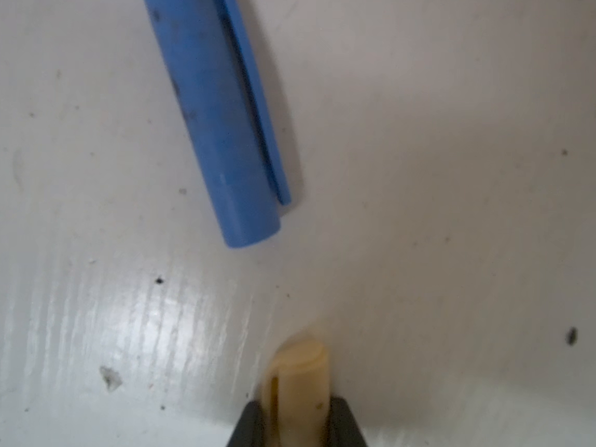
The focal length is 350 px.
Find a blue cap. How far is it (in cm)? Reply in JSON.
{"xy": [216, 87], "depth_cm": 6.7}
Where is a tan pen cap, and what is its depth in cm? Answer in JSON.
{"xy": [302, 367], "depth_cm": 8.6}
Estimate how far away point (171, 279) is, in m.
0.087
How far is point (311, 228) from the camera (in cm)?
8.5
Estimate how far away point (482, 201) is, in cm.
8.4
